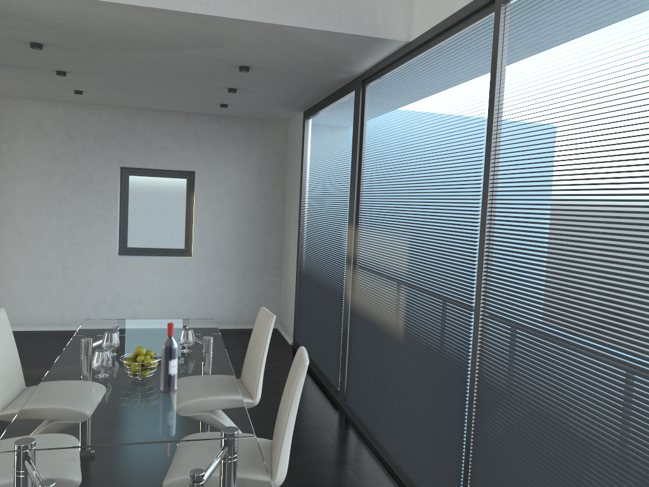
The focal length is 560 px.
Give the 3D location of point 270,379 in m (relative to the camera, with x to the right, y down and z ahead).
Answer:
(-0.50, 1.28, 5.27)

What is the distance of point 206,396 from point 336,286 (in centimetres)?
242

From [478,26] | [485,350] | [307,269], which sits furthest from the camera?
[307,269]

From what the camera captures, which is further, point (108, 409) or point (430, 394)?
point (430, 394)

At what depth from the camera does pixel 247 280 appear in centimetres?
730

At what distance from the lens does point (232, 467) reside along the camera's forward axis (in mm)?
1951

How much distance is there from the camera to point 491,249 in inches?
101

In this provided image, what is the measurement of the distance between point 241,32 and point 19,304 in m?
4.82

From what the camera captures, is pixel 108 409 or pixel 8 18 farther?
pixel 8 18

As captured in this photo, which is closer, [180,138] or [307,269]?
[307,269]

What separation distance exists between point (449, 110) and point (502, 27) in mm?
596

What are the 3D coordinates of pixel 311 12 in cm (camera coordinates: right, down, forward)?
(-8, -137, 334)

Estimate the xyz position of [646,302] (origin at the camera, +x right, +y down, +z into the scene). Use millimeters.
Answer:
(983, 181, 1718)

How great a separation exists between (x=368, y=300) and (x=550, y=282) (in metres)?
2.14

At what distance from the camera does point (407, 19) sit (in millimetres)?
3501

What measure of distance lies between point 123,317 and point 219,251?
142cm

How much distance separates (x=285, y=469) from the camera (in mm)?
2470

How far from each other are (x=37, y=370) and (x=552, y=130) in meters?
4.94

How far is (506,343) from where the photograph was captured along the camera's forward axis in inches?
95.5

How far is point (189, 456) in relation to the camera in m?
2.02

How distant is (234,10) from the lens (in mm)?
3227

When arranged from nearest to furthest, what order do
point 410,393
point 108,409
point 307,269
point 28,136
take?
point 108,409
point 410,393
point 307,269
point 28,136

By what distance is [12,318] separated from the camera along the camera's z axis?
260 inches
